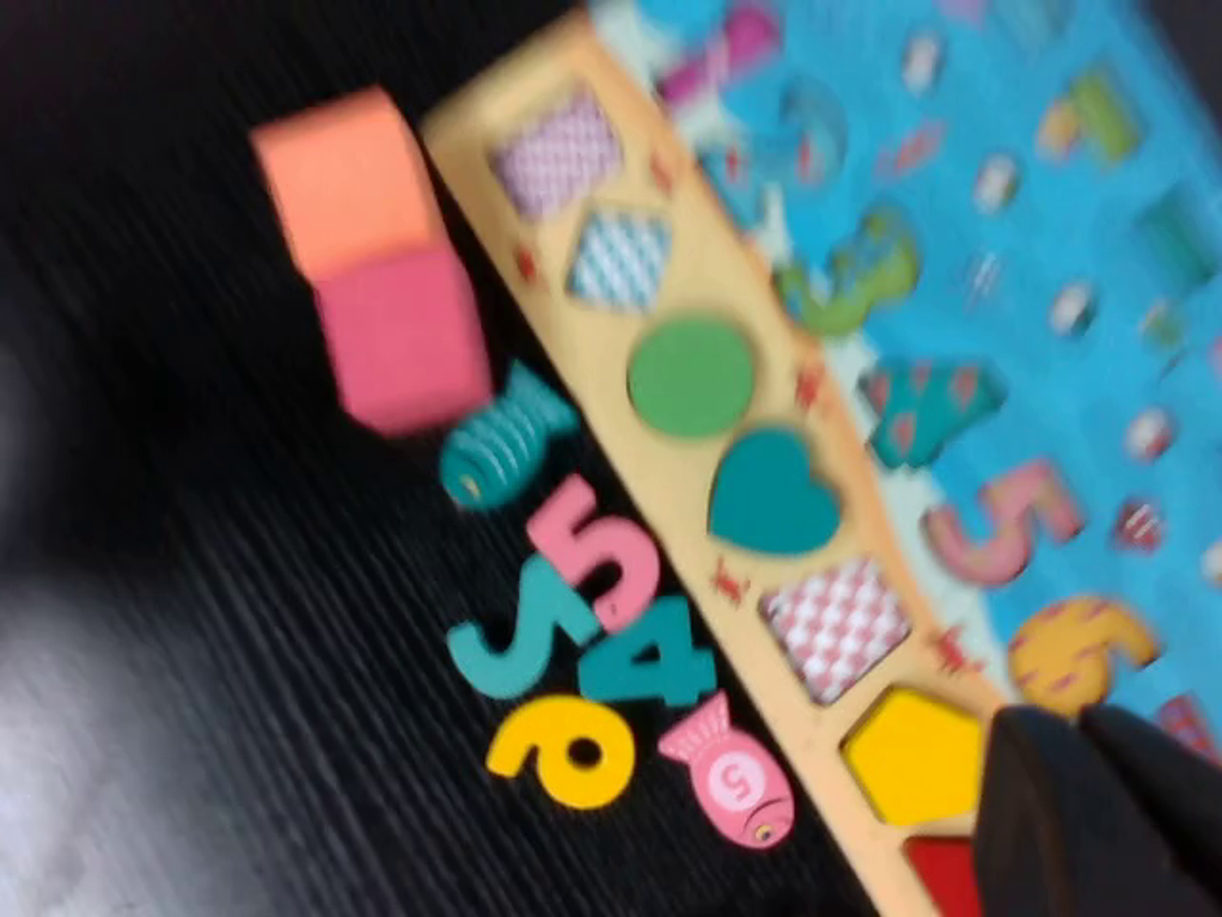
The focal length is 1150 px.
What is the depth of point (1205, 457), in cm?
33.0
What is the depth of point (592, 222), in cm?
34.2
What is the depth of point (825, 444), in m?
0.334
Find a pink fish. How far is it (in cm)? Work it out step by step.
Pixel: (739, 784)
Edge pixels: (687, 718), (780, 839)
Size in pixels = √((780 − 687)² + (839 − 718)²) = 153 px
True size ≈ 4.2 cm
Depth = focal length × true size ÷ size in pixels = 1150 × 4.2 ÷ 153 = 31.6 cm
